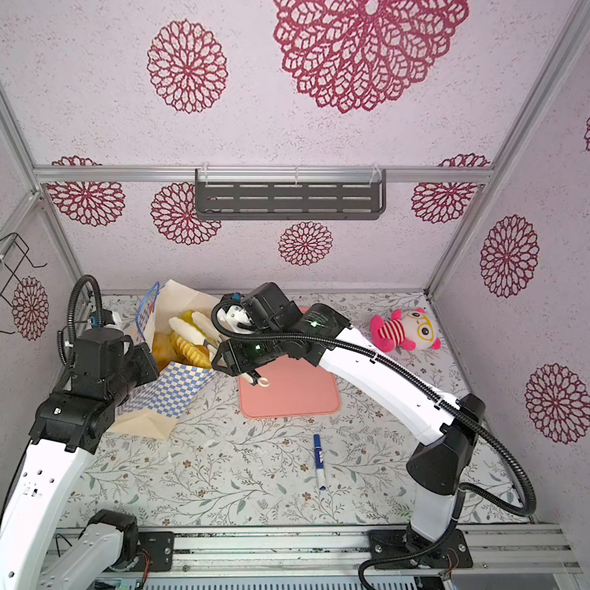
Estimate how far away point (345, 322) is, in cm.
53.4
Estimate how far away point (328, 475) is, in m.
0.856
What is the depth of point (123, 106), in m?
0.836
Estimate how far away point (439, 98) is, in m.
0.834
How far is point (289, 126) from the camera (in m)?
0.876
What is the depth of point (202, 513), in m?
0.808
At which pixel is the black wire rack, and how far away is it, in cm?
(9, 256), 82.9 cm
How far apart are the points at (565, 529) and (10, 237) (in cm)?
137.4
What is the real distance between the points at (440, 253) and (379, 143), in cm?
45.3
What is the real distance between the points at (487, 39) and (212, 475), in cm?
110.6
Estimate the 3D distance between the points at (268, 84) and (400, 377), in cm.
69.9
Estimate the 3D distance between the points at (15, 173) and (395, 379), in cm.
98.9
